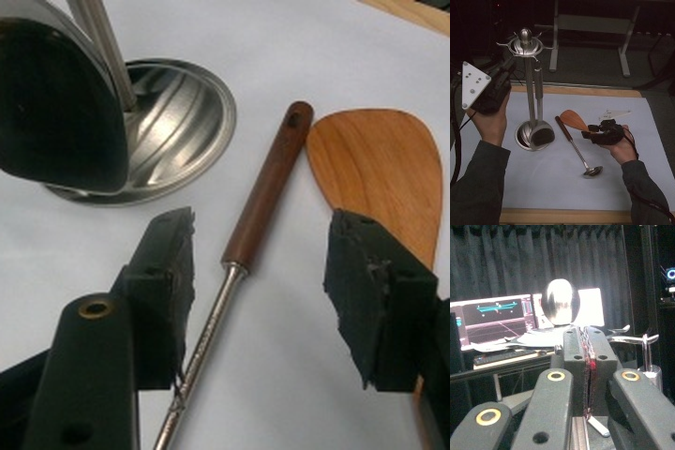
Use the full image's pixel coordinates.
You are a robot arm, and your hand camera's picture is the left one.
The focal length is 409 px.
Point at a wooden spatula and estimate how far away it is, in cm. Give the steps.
Location: (381, 169)
Opposite edges: (316, 125), (441, 204)
Size in pixels = √((441 − 316)² + (204 − 125)²) = 148 px
Physical size ≈ 8.7 cm
Distance from the camera = focal length × physical size / size in pixels = 409 × 8.7 / 148 = 24.0 cm
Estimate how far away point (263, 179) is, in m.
0.232
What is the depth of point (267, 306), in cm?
20.5
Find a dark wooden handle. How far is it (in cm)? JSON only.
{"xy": [261, 197], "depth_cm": 22.4}
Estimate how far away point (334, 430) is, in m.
0.171
